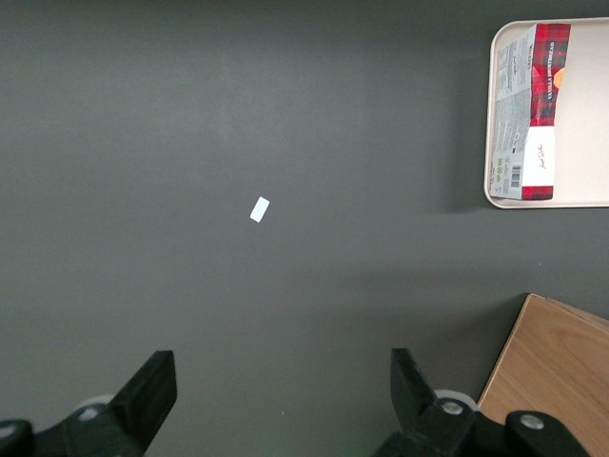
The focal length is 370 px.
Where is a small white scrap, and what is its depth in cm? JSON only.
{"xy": [259, 209], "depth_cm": 57.7}
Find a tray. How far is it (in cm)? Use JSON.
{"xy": [579, 202], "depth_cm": 56.1}
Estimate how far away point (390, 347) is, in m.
0.604
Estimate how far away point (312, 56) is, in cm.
54.1
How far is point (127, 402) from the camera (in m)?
0.113
